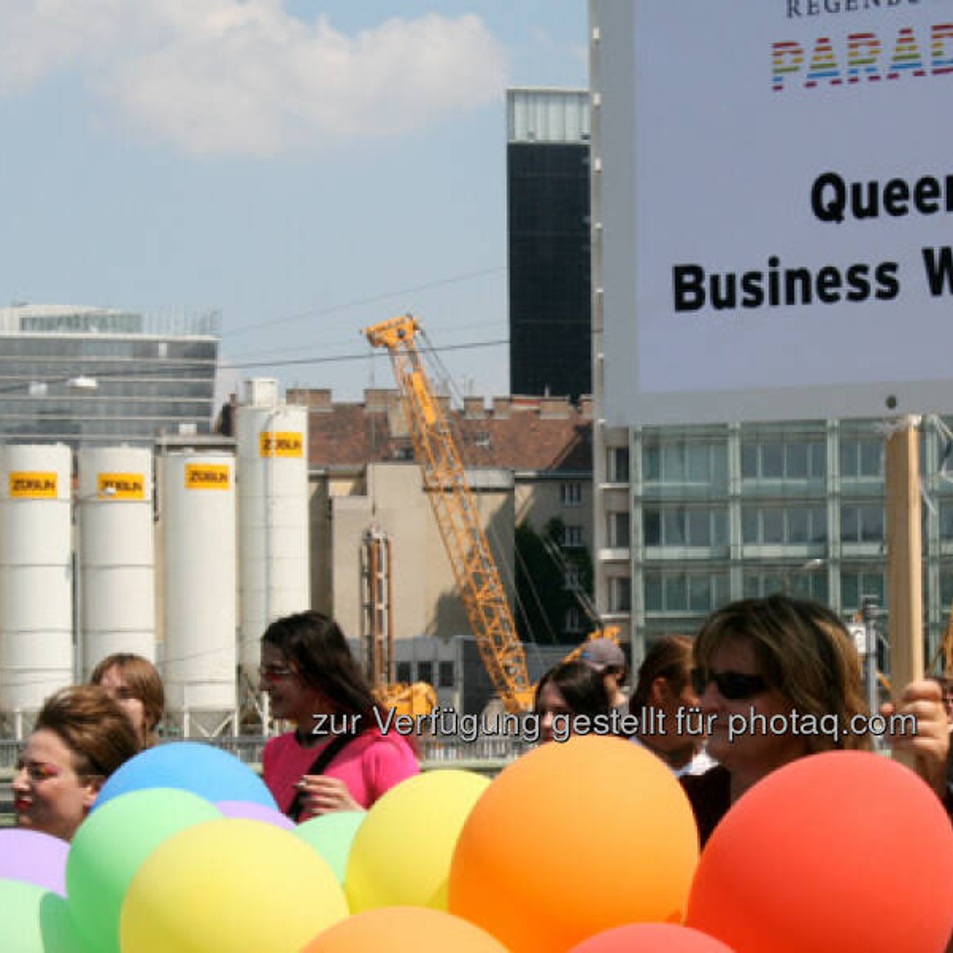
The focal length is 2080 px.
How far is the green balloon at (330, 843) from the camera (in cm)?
374.4
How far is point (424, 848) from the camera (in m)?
3.326
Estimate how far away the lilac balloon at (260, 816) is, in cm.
394.7
